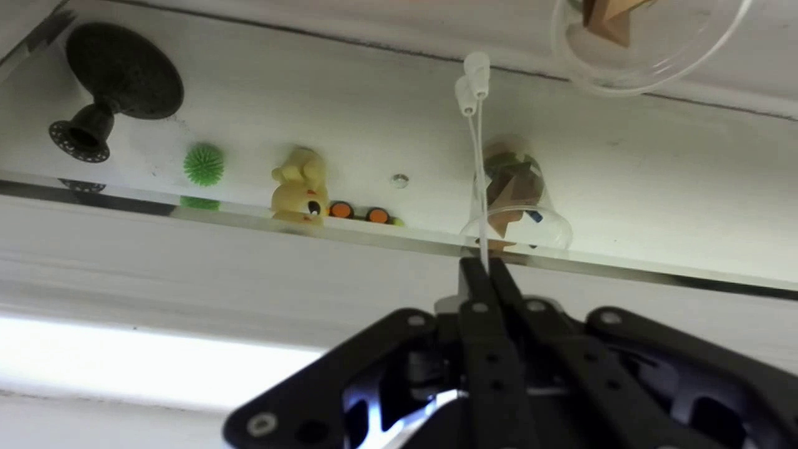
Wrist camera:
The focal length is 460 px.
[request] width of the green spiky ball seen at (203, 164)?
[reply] 0.04 metres
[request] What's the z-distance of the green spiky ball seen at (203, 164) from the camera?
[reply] 0.45 metres
